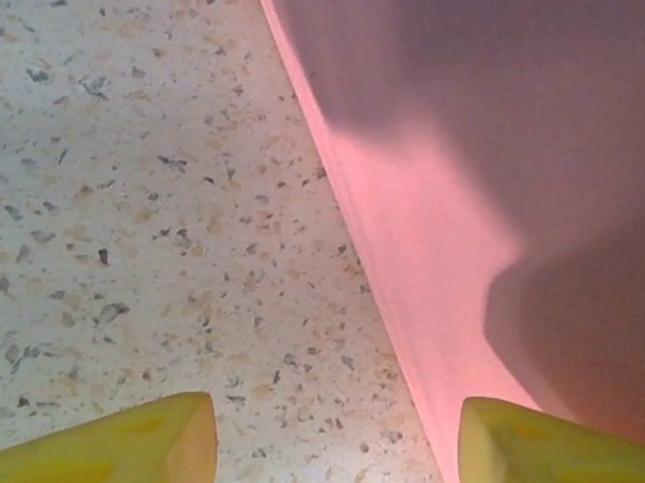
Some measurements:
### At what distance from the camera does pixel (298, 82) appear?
The camera is 150 mm from pixel (298, 82).

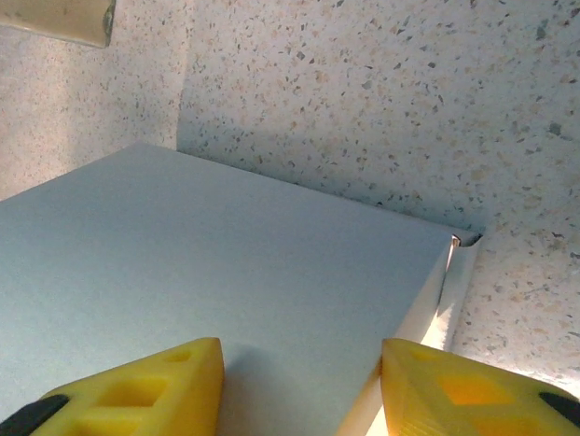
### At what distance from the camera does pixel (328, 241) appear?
The camera is 131 mm from pixel (328, 241).

